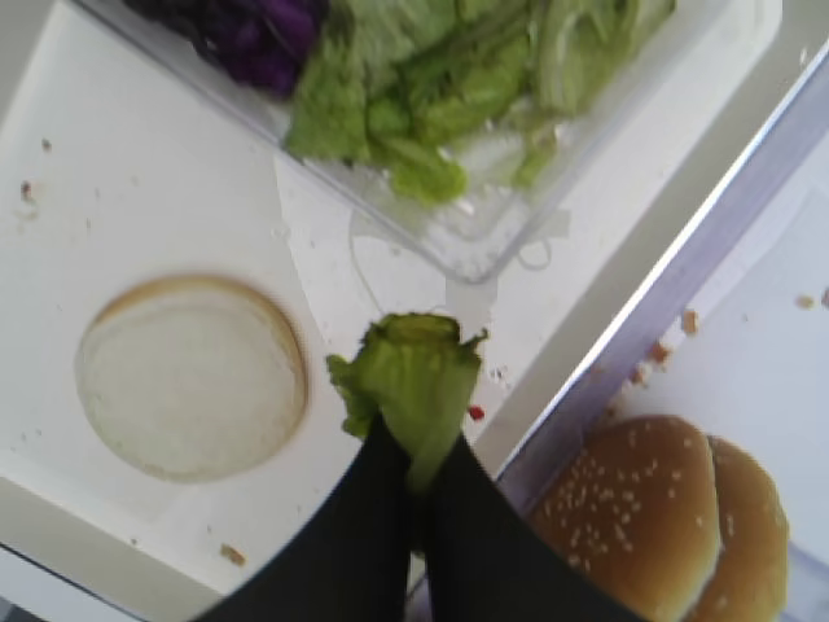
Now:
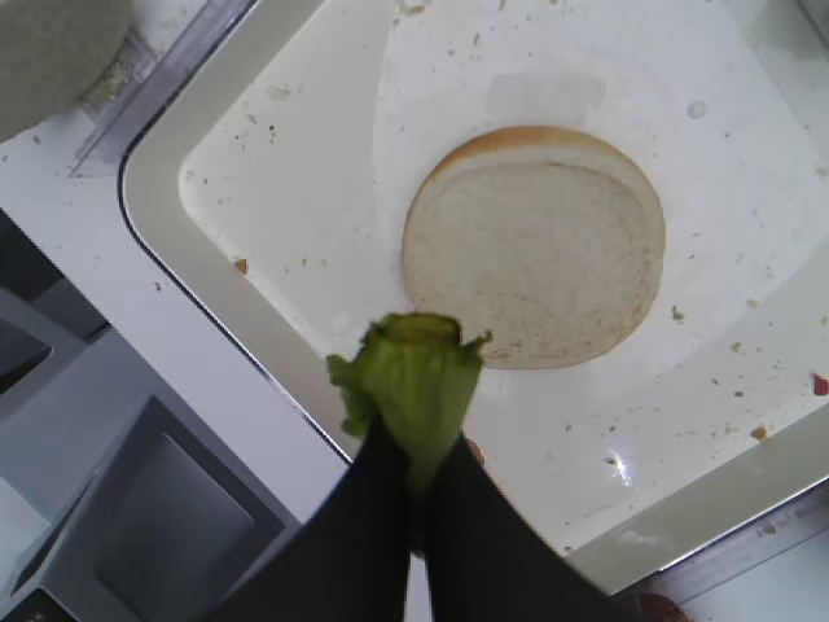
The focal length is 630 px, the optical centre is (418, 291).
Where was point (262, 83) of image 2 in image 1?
out of view
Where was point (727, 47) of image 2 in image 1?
[277, 179]
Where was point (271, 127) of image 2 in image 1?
out of view
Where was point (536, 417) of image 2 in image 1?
[266, 509]
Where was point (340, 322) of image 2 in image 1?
[75, 479]
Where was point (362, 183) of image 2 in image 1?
[45, 360]
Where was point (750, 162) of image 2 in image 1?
[334, 258]
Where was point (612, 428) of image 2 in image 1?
hidden
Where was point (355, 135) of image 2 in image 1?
[24, 323]
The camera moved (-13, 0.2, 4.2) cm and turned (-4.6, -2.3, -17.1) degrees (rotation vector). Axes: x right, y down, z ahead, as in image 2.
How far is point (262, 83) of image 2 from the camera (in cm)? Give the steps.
In image 1: out of view, so can't triangulate
Depth by eye ≈ 24.3 cm
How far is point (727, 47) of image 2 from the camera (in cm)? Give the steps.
In image 1: (277, 179)
Lens distortion: small
Without the rotation = (277, 179) rotated by (4.6, 2.3, 17.1) degrees = (348, 94)
Disparity in x = 348 − 727 = -379 px
Pixels from centre = 348 − 418 = -70 px
Depth = (focal length × move right − pixels from centre × move ahead) / disparity = (630 × (-13) − (-70) × 4.2) / (-379) = (-8190 − (-294)) / (-379) = -7896 / (-379) = 20.8 cm
